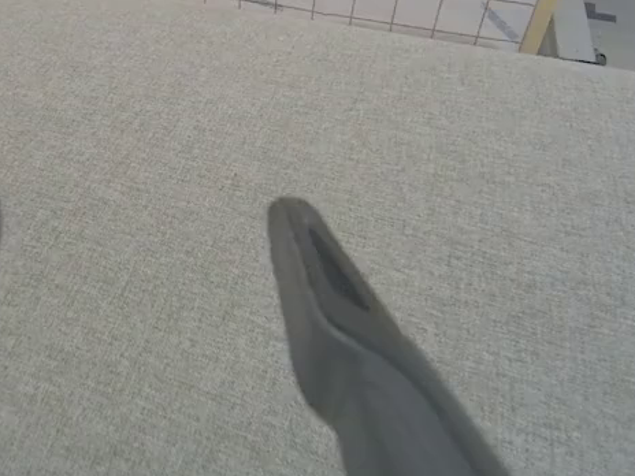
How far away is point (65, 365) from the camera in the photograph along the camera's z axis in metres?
0.199

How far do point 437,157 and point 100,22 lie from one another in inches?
7.19

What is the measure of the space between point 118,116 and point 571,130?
18.7 centimetres

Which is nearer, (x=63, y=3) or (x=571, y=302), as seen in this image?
(x=571, y=302)

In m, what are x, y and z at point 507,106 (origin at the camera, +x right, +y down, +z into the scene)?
(0.079, -0.058, 0.322)

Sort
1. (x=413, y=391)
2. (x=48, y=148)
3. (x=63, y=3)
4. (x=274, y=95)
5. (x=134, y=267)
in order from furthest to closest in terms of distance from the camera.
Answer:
(x=63, y=3) → (x=274, y=95) → (x=48, y=148) → (x=134, y=267) → (x=413, y=391)

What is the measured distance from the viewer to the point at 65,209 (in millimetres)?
238

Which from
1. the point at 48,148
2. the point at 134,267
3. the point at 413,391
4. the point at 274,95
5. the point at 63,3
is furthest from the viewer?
the point at 63,3

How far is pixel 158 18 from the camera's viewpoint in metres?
0.350

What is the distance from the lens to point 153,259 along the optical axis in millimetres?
230

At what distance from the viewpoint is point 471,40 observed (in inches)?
35.24

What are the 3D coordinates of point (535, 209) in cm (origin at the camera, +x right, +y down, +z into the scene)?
(7.5, -1.1, 27.5)

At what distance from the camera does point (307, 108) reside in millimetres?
300

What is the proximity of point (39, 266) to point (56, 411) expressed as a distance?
5.4cm

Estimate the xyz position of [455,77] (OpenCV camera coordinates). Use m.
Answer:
(0.062, -0.075, 0.338)

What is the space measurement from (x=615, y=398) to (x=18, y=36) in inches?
11.41

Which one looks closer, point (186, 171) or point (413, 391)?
point (413, 391)

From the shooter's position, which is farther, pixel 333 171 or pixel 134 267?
pixel 333 171

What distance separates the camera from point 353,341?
8.6cm

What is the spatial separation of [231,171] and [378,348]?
187mm

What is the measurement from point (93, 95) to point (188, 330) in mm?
132

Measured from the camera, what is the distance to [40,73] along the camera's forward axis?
296mm

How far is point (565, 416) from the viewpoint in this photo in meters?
0.217
